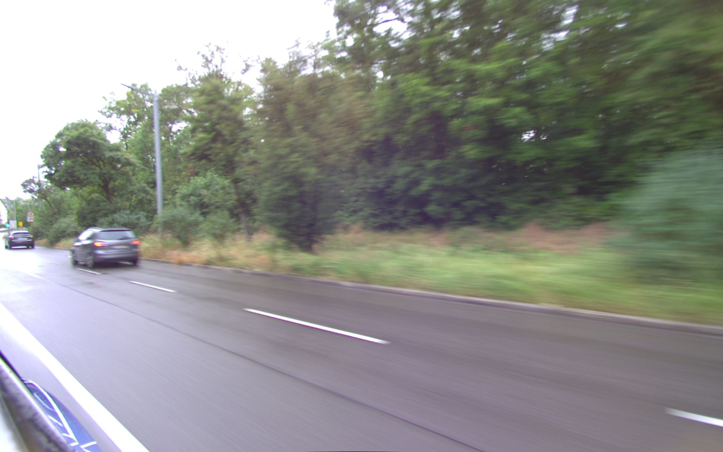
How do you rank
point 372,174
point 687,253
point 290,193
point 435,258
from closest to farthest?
1. point 687,253
2. point 435,258
3. point 290,193
4. point 372,174

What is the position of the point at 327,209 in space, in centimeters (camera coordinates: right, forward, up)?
(-100, 1326, 51)

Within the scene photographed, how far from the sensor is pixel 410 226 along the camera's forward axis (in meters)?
18.0

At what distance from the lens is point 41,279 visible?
11757 mm

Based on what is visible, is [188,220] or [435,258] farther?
[188,220]

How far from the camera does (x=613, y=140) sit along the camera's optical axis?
12.9 meters

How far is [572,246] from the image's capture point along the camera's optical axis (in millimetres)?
11837

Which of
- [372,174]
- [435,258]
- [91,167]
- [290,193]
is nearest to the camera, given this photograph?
[435,258]

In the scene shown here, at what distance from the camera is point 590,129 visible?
502 inches

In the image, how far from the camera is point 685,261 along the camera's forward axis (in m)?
6.27

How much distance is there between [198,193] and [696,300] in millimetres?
30519

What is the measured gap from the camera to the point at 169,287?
9.76 meters

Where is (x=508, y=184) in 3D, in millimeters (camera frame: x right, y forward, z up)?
(7155, 17670, 1862)

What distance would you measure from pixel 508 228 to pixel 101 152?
80.5ft

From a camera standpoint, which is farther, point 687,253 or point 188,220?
point 188,220

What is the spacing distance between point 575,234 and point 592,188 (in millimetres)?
6175

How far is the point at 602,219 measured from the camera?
12940 mm

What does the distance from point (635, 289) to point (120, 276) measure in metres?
13.8

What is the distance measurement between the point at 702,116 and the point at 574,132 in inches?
184

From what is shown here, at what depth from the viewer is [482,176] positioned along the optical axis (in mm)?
15225

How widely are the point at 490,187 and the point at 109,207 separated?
22554mm

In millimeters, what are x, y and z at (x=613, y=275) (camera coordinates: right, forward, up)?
(4508, 6570, -871)

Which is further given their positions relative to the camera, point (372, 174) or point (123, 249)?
point (372, 174)
